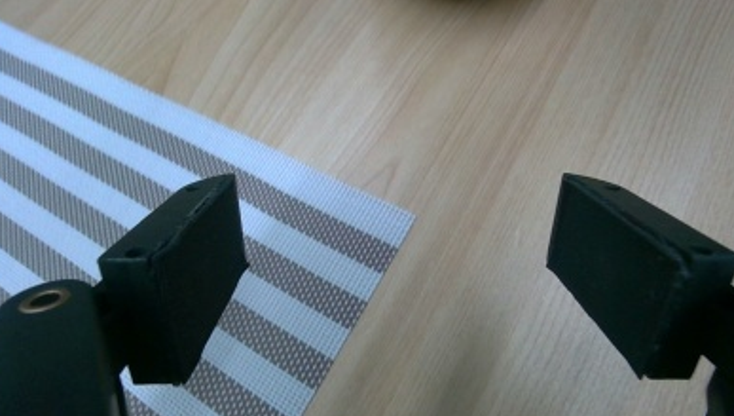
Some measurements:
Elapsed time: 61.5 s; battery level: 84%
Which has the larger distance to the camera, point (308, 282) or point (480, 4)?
point (480, 4)
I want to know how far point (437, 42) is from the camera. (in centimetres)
19.2
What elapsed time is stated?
61.5 s
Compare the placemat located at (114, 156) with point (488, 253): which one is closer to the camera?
point (488, 253)
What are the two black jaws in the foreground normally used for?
They are normally used for grasping and holding objects.
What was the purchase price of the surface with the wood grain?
The photo cannot tell.
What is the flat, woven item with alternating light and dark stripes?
A placemat.
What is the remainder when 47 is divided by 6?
The remainder is 5.
